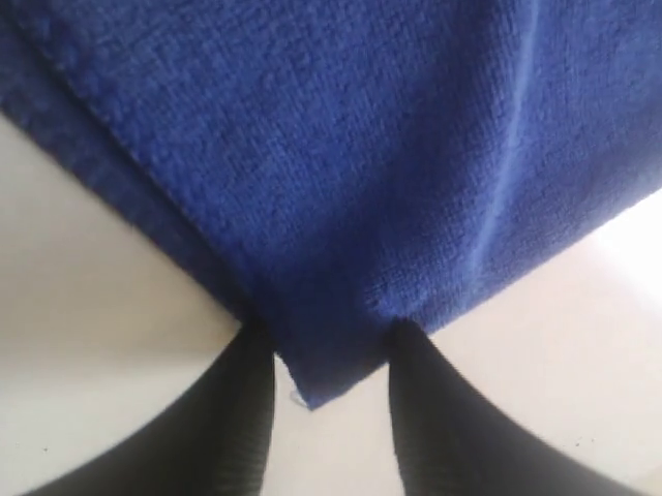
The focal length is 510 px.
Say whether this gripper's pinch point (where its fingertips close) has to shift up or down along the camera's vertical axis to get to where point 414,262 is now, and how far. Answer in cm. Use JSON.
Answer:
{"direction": "up", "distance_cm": 2.5}

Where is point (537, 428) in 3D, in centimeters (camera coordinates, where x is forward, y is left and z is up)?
(25.8, -10.4, -10.1)

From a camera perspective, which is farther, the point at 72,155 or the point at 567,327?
the point at 567,327

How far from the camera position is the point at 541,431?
0.862 ft

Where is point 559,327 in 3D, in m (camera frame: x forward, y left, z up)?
(0.208, -0.093, -0.041)

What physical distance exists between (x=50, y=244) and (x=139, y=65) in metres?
0.040

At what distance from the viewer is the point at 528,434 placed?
0.245ft

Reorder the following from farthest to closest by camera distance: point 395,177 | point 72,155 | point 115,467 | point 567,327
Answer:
point 567,327 > point 395,177 > point 72,155 > point 115,467

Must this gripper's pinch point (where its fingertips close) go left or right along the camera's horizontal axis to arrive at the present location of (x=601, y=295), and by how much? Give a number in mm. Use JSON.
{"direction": "right", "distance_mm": 107}

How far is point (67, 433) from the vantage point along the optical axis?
129 mm

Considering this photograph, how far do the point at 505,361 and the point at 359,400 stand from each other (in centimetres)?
6.8

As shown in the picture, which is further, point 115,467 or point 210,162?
point 210,162

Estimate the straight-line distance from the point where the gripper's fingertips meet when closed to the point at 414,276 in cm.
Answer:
2.9

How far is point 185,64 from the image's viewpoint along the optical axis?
0.272 ft

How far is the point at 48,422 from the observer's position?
4.80 inches

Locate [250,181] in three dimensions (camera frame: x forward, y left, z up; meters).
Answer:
(0.097, 0.015, 0.009)

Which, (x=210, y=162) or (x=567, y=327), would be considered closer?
(x=210, y=162)

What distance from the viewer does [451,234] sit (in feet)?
0.383

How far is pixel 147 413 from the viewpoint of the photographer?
0.132 m

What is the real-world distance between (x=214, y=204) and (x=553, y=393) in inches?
8.32

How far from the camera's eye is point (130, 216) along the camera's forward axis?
9.5 centimetres

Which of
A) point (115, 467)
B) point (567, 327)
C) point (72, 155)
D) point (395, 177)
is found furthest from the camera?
point (567, 327)

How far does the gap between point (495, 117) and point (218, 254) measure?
0.063m

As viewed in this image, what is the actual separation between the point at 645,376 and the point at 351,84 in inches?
10.55

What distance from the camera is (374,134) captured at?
0.103m

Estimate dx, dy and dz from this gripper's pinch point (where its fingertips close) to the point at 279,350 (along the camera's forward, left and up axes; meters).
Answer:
(0.002, 0.013, 0.004)

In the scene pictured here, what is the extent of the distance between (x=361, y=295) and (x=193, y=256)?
0.130 feet
